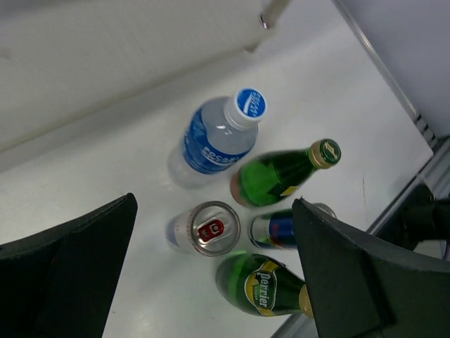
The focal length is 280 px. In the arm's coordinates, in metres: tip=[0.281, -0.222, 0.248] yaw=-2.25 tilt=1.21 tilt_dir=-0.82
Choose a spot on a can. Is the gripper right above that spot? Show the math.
Can: pixel (207, 229)
Where the gripper would land: (155, 233)
Error right in the image ≈ 0.031 m
Error up in the image ≈ -0.003 m
Image right, in the arm's axes = (cos(yaw), sin(yaw)) = (cos(-2.25), sin(-2.25)) = (-0.628, -0.778)
Image up, in the arm's axes = (-sin(yaw), cos(yaw)) = (0.778, -0.628)
Move = error right × image right + error up × image up = 0.031 × (-0.628, -0.778) + (-0.003) × (0.778, -0.628) = (-0.022, -0.022) m
Goal = tip + move = (0.281, -0.222) + (-0.022, -0.022) = (0.259, -0.244) m
Length of the move = √((-0.022)² + (-0.022)²) = 0.031 m
Lined up (within 0.02 m)? 0.031 ≥ 0.02, so no
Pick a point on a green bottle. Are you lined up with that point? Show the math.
Green bottle: pixel (271, 177)
Where the gripper would land: (155, 233)
Error right in the image ≈ 0.113 m
Error up in the image ≈ 0.060 m
Image right, in the arm's axes = (cos(yaw), sin(yaw)) = (cos(-2.25), sin(-2.25)) = (-0.628, -0.778)
Image up, in the arm's axes = (-sin(yaw), cos(yaw)) = (0.778, -0.628)
Move = error right × image right + error up × image up = 0.113 × (-0.628, -0.778) + 0.060 × (0.778, -0.628) = (-0.024, -0.126) m
Goal = tip + move = (0.281, -0.222) + (-0.024, -0.126) = (0.257, -0.348) m
Length of the move = √((-0.024)² + (-0.126)²) = 0.128 m
Lined up (within 0.02 m)? 0.128 ≥ 0.02, so no
